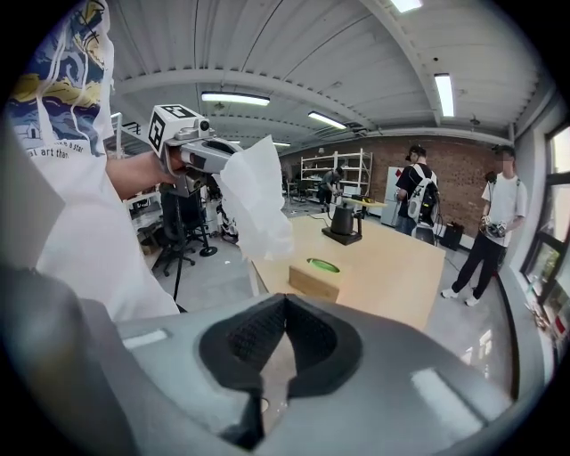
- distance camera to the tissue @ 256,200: 0.17 meters
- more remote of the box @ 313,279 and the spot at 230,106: the spot at 230,106
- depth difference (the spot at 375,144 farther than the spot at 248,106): 0.62 meters
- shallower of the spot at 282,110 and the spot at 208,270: the spot at 208,270
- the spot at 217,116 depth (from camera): 2.80 meters
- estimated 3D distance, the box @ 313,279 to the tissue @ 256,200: 0.27 meters
